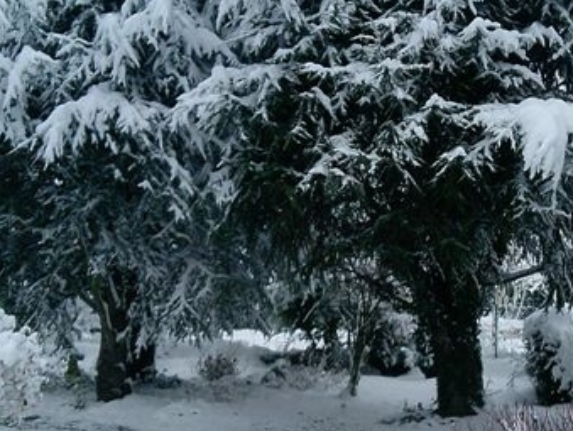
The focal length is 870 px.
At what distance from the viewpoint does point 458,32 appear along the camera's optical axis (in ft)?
32.9

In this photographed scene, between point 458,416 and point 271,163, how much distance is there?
4197mm

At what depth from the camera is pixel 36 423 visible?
12.2m

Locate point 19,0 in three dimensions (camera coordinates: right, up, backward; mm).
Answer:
(-3623, 2928, -12151)

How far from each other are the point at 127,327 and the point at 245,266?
2.20m

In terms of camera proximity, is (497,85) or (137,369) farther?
(137,369)

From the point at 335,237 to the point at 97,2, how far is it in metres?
5.22

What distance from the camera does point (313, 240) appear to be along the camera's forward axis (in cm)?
1096

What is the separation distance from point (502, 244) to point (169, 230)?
4.70m

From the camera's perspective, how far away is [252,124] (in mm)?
10339

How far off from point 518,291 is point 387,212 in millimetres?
4836

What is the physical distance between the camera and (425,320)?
37.5 feet

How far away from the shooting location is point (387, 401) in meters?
14.2

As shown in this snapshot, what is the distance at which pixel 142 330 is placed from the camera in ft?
43.8

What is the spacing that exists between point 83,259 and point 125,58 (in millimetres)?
2957

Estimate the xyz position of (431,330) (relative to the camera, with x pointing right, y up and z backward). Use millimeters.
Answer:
(1931, -1528, -11400)

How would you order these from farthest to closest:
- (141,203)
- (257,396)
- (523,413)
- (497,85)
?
(257,396)
(141,203)
(497,85)
(523,413)

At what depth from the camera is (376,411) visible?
1322 cm

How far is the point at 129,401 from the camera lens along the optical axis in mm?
13309

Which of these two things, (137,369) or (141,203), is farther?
(137,369)

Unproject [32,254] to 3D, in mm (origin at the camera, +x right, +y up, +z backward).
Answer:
(-3739, -576, -13213)

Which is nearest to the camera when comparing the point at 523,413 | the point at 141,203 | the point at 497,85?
the point at 523,413

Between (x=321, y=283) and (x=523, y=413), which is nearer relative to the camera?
(x=523, y=413)
